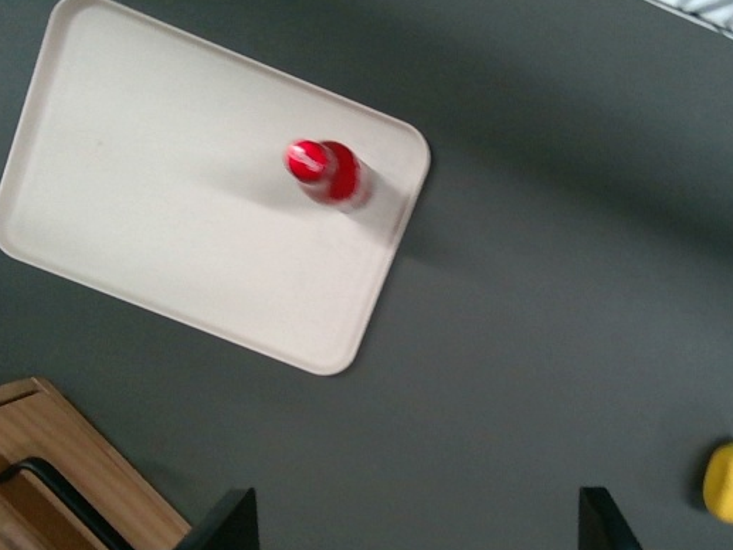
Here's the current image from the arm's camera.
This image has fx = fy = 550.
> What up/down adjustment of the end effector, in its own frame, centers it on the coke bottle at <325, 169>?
0.126 meters up.
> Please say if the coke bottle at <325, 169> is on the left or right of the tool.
Left.
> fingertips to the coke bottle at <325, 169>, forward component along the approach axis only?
Approx. 0.273 meters.
